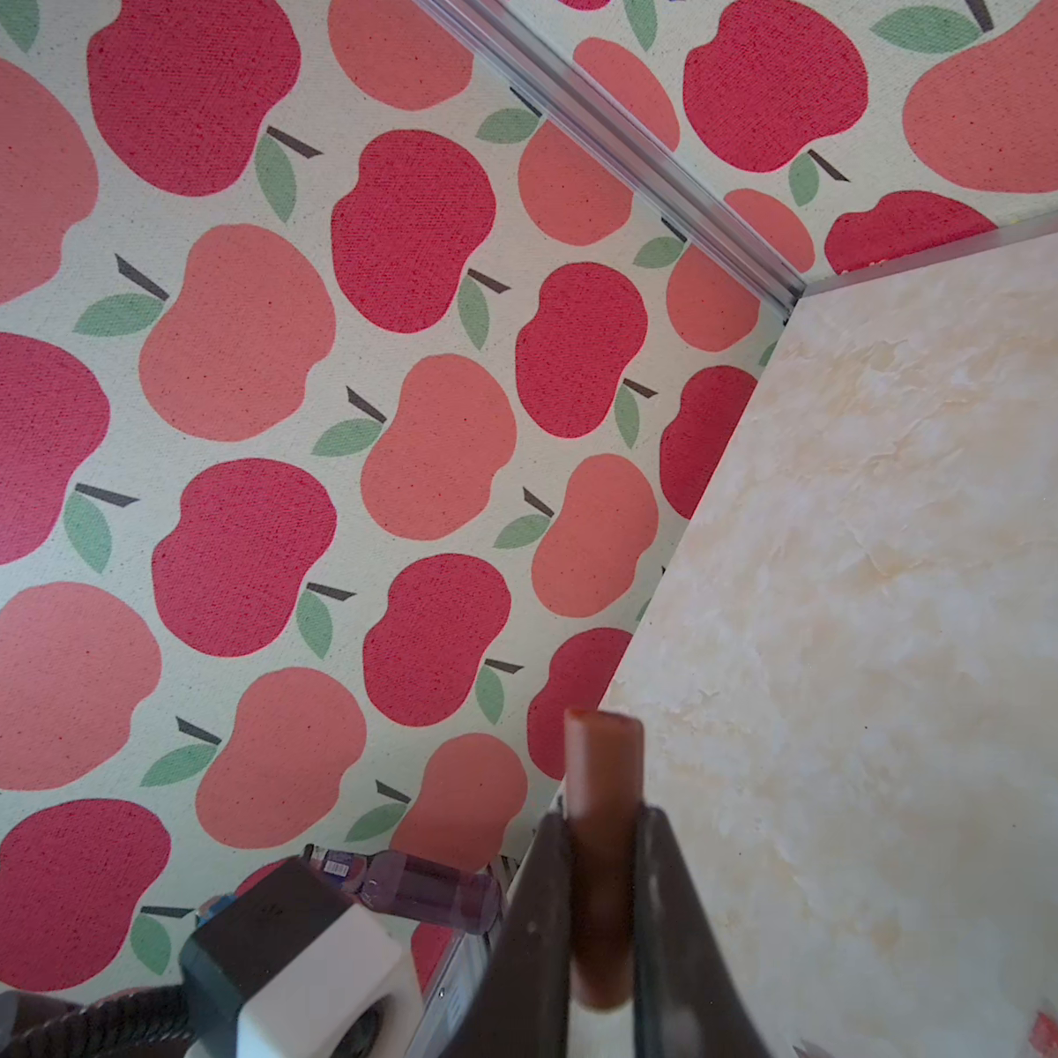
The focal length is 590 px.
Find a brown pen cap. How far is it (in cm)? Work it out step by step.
Location: (601, 805)
Endpoints: (599, 1009), (605, 711)
Apparent span = √((605 - 599)² + (1009 - 711)²) = 298 px
Real span ≈ 4.2 cm
Distance = focal length × real span / apparent span = 590 × 4.2 / 298 = 8.3 cm
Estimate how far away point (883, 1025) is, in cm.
29.8
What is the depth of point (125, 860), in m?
0.57
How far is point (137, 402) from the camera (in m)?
0.52
